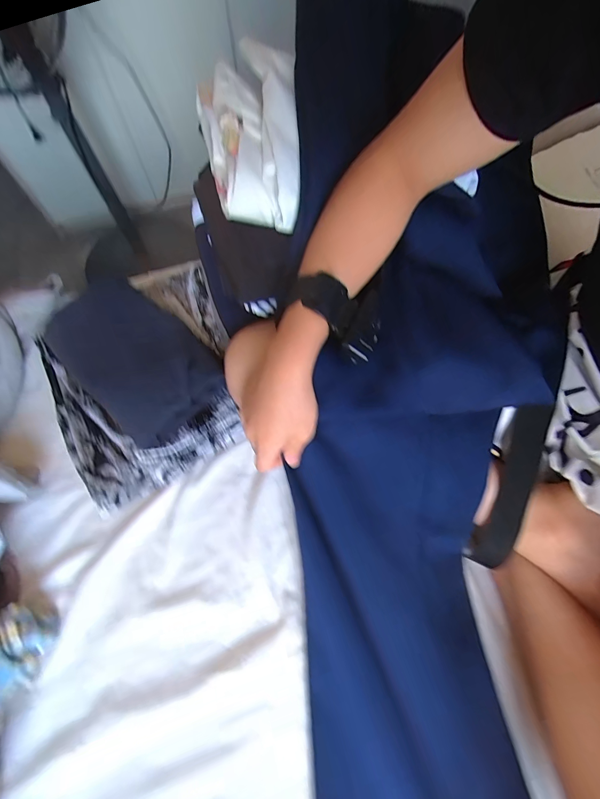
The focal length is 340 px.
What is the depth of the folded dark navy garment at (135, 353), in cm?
44.1
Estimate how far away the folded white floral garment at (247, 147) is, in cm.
35.8
